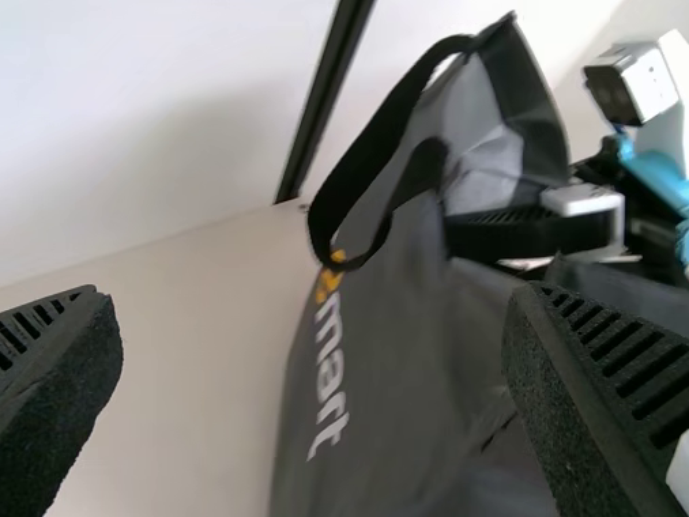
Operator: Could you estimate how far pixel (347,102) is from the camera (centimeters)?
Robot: 57.4
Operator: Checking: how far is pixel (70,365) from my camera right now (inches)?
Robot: 3.7
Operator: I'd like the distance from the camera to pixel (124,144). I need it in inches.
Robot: 17.7
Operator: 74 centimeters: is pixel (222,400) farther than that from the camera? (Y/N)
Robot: N
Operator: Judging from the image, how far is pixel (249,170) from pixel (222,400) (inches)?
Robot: 9.4
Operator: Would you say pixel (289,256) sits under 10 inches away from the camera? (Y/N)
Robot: N
